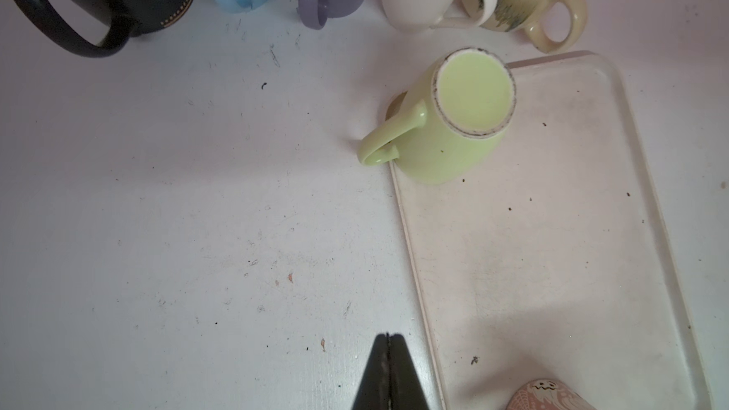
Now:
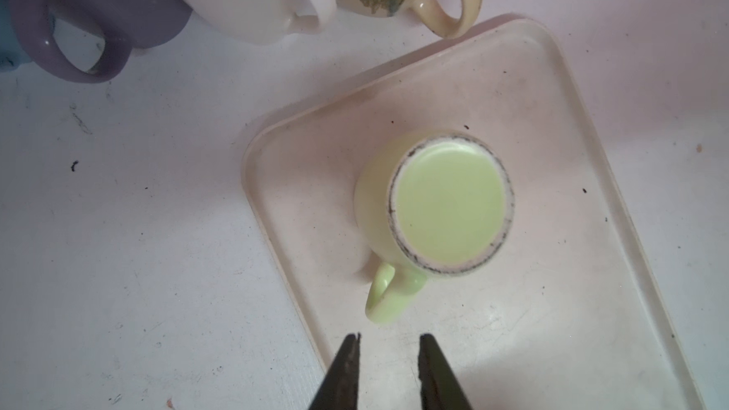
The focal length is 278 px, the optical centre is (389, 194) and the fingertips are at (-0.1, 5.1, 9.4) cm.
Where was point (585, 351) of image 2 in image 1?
[614, 324]
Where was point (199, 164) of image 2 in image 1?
[348, 105]
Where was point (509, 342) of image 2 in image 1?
[555, 300]
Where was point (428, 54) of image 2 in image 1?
[525, 64]
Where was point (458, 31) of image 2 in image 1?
[559, 49]
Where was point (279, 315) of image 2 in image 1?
[382, 231]
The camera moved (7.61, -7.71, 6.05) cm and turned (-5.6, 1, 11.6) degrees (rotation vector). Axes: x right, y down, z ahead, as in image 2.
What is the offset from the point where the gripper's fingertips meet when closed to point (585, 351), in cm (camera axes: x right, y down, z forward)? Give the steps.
Match in image 1: (614, 324)
Lens distortion: small
Corrected for the turn = (614, 324) rotated by (5.6, -1, -11.6) degrees = (617, 246)
Shift in y = 246 - 351 = -105 px
Pixels from centre = 246 - 194 = 52 px
Depth = (focal length * move down - pixels from centre * move ahead) / shift = (278 * (-7.71) - 52 * 6.05) / (-105) = (-2143.38 - 314.6) / (-105) = -2457.98 / (-105) = 23.4 cm
Right of the camera ≈ 16.6 cm
Down from the camera ≈ 12.4 cm
Offset = (right, down, depth) - fingertips = (16.6, 12.4, 23.4) - (-0.1, 5.1, 9.4) = (16.7, 7.3, 14.0) cm
Between the fingers? no
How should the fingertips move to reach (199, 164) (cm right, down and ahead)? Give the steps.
Match in image 1: (348, 105)
Lens distortion: small
Corrected for the turn = (348, 105) rotated by (5.6, -1, -11.6) degrees = (321, 85)
Shift in x = 321 - 199 = 122 px
Pixels from centre = 321 - 389 = -68 px
Depth = (focal length * move right - pixels from centre * move ahead) / shift = (278 * 7.61 - (-68) * 6.05) / 122 = (2115.58 - (-411.4)) / 122 = 2526.98 / 122 = 20.7 cm
Right of the camera = (x - centre x) * depth / focal length = (199 - 389) * 20.7 / 278 = -14.1 cm
Down from the camera = (y - centre y) * depth / focal length = (164 - 194) * 20.7 / 278 = -2.2 cm
Offset = (right, down, depth) - fingertips = (-14.1, -2.2, 20.7) - (-0.1, 5.1, 9.4) = (-14.0, -7.3, 11.3) cm
Between the fingers? no
